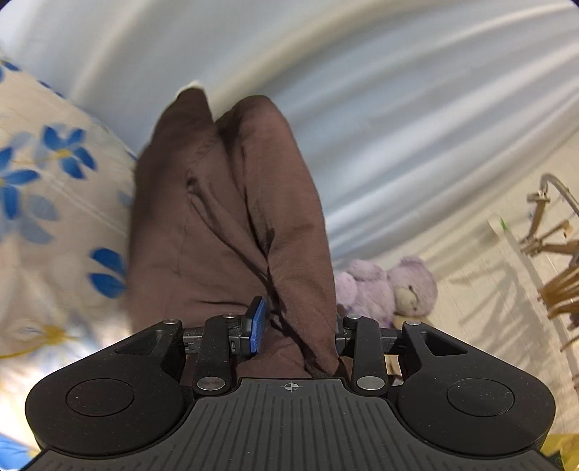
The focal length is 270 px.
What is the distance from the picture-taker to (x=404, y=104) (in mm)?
497

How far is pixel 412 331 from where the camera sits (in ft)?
0.276

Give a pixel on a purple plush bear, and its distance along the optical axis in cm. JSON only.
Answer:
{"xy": [391, 286], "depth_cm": 73.1}

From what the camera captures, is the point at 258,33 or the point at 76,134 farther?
the point at 258,33

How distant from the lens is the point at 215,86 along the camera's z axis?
0.396 metres

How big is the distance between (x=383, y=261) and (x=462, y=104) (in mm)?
590

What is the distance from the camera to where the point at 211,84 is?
15.61 inches

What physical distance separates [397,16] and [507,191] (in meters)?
0.784

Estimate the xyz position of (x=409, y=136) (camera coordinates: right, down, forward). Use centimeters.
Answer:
(28.4, -23.0, 56.4)

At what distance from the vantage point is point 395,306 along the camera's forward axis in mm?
729

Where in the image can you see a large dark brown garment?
(232, 217)

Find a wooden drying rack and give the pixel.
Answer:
(560,290)

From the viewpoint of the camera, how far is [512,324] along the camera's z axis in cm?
62.7

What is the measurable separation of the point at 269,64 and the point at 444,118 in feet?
1.423

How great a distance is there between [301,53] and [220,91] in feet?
0.485

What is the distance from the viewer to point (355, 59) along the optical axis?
1.346ft

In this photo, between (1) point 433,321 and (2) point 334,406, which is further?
(1) point 433,321

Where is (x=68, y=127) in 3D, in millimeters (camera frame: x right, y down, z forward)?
(-315, -153, 269)

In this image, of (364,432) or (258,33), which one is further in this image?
(258,33)

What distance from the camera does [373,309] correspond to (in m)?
0.723
